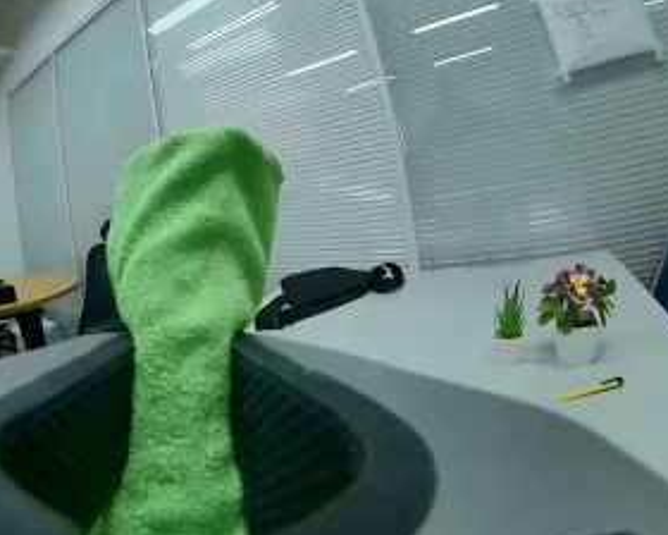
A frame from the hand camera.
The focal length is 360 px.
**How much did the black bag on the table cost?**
Can't tell from the photo.

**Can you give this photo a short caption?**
Gripper holding a green cloth in an office

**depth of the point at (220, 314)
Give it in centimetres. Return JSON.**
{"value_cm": 10.1}

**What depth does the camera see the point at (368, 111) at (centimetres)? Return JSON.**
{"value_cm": 116.5}

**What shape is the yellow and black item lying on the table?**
It is long, thin and straight.

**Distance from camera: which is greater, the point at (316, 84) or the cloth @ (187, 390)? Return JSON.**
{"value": "point at (316, 84)"}

